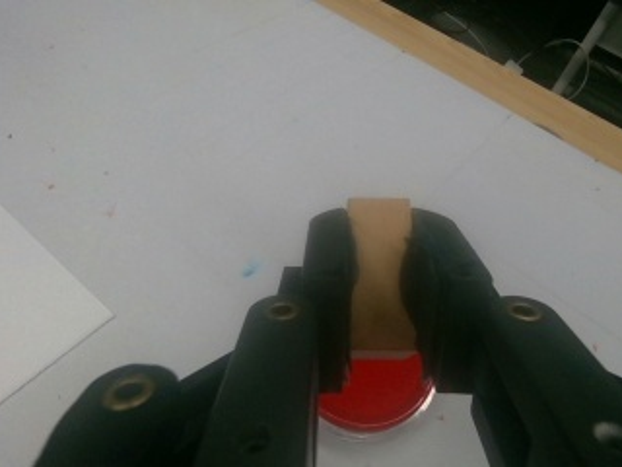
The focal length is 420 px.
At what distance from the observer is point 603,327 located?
0.243 metres

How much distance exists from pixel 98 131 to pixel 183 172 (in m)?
0.072

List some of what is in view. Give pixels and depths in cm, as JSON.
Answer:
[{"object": "small tan block", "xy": [380, 263], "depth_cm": 9.9}, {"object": "red dish", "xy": [378, 390], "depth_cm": 19.8}]

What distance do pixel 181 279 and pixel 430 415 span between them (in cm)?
15.2

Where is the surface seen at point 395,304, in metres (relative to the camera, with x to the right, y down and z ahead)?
(0.020, 0.016, 0.096)

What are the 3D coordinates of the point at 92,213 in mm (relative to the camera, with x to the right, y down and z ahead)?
(-132, -12, 265)

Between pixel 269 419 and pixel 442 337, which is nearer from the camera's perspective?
pixel 269 419

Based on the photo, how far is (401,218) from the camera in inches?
4.08

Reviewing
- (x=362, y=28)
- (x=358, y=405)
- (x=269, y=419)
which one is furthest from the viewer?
(x=362, y=28)

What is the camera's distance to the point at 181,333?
8.86 inches

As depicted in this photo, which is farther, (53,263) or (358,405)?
(53,263)

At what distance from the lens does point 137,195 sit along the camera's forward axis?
0.904 feet

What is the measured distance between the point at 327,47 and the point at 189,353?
301mm

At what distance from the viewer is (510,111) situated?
360mm

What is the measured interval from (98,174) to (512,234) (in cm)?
27.9

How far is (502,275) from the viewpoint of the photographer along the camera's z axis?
10.23 inches

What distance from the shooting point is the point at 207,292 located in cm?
23.9

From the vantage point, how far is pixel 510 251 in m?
0.271
